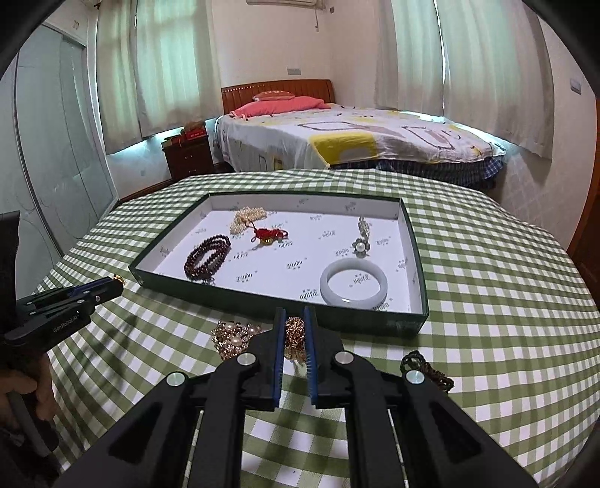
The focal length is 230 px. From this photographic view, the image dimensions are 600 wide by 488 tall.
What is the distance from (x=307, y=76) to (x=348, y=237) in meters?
2.880

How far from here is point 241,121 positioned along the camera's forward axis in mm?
1526

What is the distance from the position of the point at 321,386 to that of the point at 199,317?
18.8cm

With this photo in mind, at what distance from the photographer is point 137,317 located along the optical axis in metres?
0.219

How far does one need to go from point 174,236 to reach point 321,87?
2.896 meters

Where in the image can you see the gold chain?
(294, 332)

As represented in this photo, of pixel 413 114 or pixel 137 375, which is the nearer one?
pixel 137 375

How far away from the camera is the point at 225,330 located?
18.7cm

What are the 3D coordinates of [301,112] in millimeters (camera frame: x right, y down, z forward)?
(67, -1202, 1634)

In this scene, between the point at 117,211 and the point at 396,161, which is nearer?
the point at 117,211

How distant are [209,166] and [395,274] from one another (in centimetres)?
222.5

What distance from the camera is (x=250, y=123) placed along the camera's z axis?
3.828 ft

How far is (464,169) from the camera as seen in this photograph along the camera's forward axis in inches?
32.57

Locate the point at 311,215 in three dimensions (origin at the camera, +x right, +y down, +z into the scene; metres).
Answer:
(0.029, -0.066, 0.351)

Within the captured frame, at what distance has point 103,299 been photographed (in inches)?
6.43

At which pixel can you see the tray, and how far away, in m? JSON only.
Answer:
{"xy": [375, 325], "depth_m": 0.174}

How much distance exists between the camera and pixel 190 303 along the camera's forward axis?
23.3 cm

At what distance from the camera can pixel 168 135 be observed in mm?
1931

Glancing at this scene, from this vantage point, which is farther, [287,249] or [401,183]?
[401,183]
